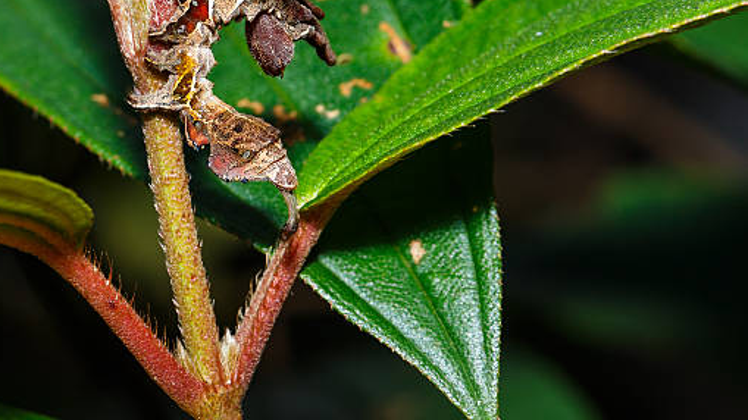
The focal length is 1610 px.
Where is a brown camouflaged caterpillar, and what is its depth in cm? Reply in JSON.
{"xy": [196, 59], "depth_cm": 12.7}
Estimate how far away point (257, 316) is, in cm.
12.9
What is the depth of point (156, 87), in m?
0.129
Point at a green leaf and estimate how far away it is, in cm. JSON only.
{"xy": [378, 9], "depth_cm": 16.2}
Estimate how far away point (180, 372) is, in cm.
12.8
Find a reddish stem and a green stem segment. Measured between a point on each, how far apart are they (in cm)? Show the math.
Reddish stem: at (275, 290), depth ≈ 13.0 cm
Green stem segment: at (182, 245), depth ≈ 12.9 cm
Offset in the image plane ≈ 0.8 cm
Depth offset = 13.0 - 12.9 = 0.1 cm
Straight-line distance = √(offset in the image plane² + depth offset²) = √(0.8² + 0.1²) = 0.8 cm
